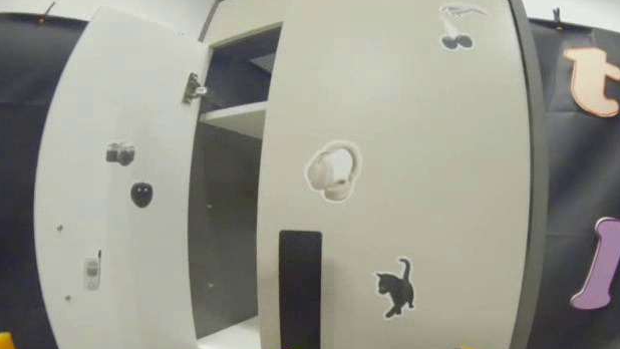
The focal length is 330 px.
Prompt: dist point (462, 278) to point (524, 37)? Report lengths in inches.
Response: 11.9 inches

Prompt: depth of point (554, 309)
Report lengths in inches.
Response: 22.4 inches

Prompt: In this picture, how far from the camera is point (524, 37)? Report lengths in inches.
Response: 10.6 inches

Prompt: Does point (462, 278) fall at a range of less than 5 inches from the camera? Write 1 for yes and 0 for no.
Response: 0

